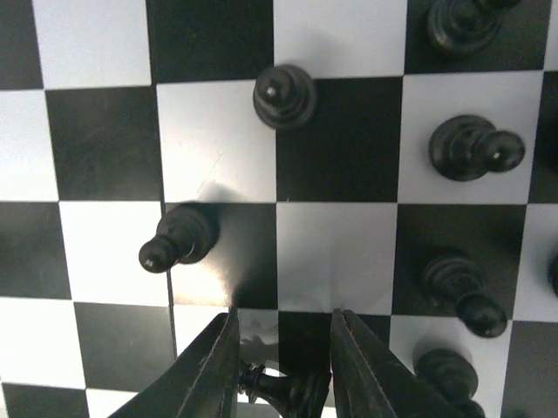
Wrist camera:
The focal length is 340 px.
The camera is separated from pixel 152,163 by 9.4 cm.
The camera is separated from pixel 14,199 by 10.1 cm.
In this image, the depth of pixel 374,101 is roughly 8.4 cm.
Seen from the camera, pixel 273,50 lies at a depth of 8.5 cm.
